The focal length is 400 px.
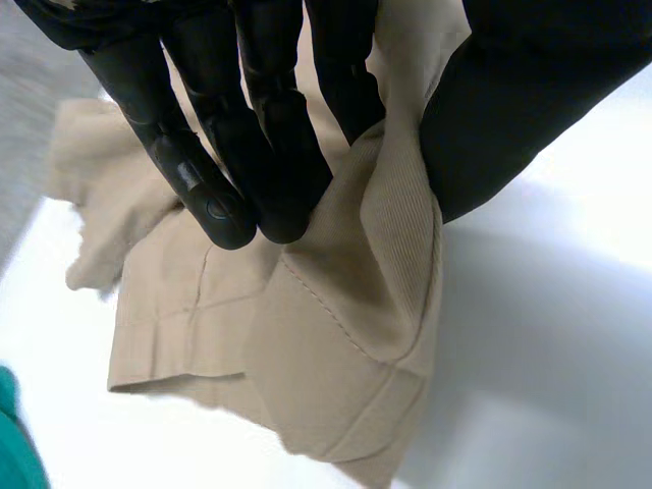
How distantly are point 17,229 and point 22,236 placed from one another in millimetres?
38

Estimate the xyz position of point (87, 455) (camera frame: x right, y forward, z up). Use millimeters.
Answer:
(-179, 295, -155)

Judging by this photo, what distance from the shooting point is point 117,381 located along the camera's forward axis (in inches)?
11.87

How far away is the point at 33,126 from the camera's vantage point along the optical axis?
0.59 metres

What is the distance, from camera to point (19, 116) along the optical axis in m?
0.57

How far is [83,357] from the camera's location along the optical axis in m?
0.35

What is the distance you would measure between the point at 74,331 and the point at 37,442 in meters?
0.10

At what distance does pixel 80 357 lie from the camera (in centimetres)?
35.1

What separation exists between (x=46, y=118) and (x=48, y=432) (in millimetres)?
478

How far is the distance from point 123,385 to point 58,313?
0.535ft

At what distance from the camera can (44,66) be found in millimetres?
584

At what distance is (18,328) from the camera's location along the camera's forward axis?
44.5 cm

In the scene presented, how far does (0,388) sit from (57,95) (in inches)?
17.21

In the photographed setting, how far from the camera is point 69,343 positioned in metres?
0.37

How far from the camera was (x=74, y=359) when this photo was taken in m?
0.35

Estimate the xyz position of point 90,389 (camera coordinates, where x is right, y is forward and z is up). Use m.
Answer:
(-0.194, 0.325, -0.117)

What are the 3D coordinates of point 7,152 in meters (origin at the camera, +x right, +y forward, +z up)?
(-0.459, 0.570, 0.138)

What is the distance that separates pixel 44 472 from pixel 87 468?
0.172 ft
